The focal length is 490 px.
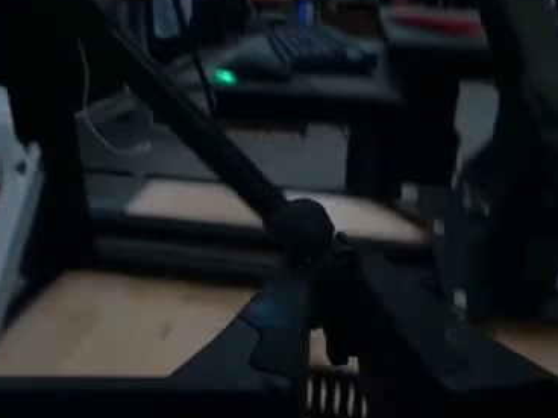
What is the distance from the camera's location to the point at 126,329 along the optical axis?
34.1 centimetres

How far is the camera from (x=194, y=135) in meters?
0.34

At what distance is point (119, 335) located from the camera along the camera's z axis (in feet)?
1.10

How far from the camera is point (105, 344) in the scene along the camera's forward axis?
1.073 feet

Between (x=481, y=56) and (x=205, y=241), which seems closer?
(x=205, y=241)

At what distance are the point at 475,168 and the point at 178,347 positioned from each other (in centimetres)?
25.0

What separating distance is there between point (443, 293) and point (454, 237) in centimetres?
7.6

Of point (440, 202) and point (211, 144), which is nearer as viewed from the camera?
point (211, 144)

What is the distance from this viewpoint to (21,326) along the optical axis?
33.9cm

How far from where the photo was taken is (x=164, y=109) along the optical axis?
13.16 inches

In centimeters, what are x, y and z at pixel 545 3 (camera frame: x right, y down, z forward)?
(19.4, -15.0, 35.0)

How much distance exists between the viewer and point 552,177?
300 mm

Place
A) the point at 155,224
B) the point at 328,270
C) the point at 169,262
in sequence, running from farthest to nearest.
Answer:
the point at 155,224, the point at 169,262, the point at 328,270

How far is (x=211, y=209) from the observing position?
1.644 feet

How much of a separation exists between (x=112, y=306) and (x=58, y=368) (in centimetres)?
6.4

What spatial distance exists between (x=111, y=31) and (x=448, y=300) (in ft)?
0.97

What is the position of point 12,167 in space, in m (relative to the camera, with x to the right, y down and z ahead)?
(-0.194, -0.031, 0.357)

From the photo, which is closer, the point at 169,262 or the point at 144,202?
the point at 169,262

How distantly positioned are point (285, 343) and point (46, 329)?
32.2 cm

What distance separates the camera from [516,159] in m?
0.32

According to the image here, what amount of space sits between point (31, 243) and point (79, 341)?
0.315 ft

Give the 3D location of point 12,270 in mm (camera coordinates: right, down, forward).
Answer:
(-183, 42, 337)

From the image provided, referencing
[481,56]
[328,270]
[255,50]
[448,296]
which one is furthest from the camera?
[255,50]
